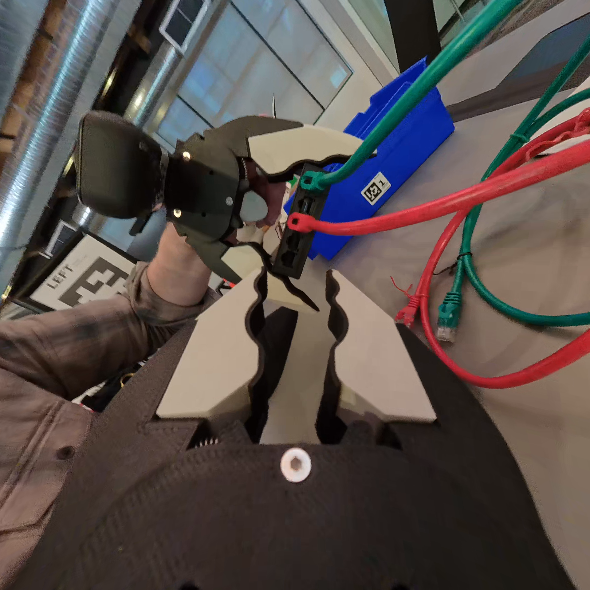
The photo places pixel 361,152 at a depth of 10.7 cm.
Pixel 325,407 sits 23.2 cm from the camera.
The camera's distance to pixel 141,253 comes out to 377.8 cm.
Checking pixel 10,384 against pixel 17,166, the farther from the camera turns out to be pixel 17,166.
